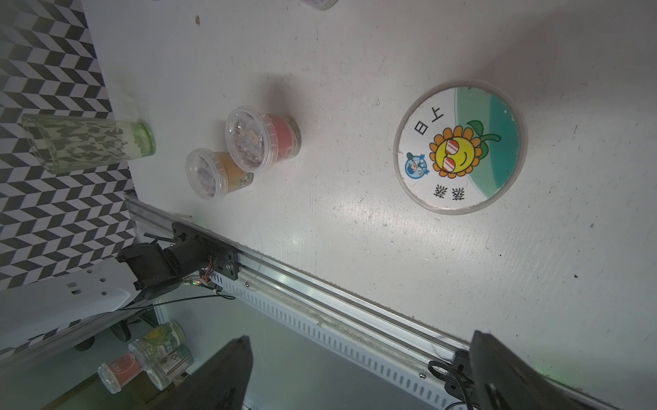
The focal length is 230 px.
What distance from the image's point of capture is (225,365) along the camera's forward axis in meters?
0.077

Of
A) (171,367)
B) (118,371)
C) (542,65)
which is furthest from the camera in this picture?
(171,367)

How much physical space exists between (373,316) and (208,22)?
1.459ft

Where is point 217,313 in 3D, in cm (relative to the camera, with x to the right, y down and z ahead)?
(-29.9, 22.1, 54.2)

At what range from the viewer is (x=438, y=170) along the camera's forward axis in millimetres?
162

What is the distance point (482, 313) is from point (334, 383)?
30.2cm

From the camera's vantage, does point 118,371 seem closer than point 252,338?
No

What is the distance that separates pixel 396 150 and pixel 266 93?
0.222 m

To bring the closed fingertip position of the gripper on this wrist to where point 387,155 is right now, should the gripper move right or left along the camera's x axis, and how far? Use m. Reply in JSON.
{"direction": "right", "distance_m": 0.049}

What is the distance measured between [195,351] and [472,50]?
884 mm

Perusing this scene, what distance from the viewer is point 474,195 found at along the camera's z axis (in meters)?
0.157

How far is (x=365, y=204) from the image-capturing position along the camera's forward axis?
28.8 centimetres

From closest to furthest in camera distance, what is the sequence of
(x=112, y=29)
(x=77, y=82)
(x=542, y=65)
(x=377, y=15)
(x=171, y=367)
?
(x=542, y=65), (x=377, y=15), (x=112, y=29), (x=77, y=82), (x=171, y=367)

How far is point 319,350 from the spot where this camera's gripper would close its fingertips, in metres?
0.368

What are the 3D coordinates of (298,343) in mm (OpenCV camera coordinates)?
(-86, 230, 436)

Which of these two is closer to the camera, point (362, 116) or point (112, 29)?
point (362, 116)

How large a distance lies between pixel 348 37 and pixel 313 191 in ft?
0.559

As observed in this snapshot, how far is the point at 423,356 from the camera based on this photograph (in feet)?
1.006

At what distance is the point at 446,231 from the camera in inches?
10.04

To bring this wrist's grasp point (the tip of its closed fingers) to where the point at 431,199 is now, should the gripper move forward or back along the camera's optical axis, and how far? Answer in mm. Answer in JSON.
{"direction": "forward", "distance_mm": 74}

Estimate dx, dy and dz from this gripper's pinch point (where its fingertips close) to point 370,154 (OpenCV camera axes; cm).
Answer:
(3.1, -11.5, 17.1)

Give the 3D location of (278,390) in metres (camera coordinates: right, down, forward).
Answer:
(-0.150, 0.377, 0.523)

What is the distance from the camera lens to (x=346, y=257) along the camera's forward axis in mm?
327

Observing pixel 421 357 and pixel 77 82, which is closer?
pixel 421 357

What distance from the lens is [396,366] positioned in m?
0.342

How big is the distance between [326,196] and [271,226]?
0.403 ft

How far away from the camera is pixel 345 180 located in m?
0.292
